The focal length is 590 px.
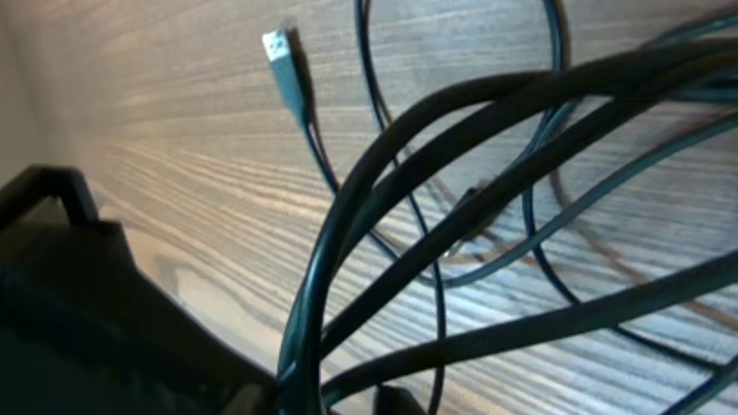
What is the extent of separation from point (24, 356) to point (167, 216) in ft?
1.335

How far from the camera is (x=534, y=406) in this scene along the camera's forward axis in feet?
0.833

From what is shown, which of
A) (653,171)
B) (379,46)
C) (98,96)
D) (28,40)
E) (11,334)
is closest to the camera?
(11,334)

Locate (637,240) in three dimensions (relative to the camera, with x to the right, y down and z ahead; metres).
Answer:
(0.086, 0.011, 0.196)

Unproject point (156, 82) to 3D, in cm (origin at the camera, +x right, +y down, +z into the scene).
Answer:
(-15.7, -9.2, 42.2)

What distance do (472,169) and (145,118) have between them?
317 millimetres

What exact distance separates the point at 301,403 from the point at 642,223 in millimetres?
138

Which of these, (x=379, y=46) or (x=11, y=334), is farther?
(x=379, y=46)

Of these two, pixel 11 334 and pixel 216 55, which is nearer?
pixel 11 334

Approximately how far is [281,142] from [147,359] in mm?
229

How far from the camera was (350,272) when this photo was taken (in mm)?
319

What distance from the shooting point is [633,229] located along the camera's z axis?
195 mm

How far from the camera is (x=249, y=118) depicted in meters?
0.344

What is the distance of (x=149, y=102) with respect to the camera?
441 mm

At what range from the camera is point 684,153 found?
0.176 m

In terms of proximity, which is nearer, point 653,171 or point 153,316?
point 153,316

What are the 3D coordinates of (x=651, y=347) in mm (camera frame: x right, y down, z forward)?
(95, 47, 204)

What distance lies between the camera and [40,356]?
100 millimetres

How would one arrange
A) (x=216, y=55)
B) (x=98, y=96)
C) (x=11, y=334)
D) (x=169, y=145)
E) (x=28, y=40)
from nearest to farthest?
1. (x=11, y=334)
2. (x=216, y=55)
3. (x=169, y=145)
4. (x=98, y=96)
5. (x=28, y=40)

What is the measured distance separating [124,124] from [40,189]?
0.381m

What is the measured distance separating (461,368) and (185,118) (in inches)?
9.99

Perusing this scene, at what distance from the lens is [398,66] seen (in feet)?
0.805

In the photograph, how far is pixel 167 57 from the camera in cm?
39.5
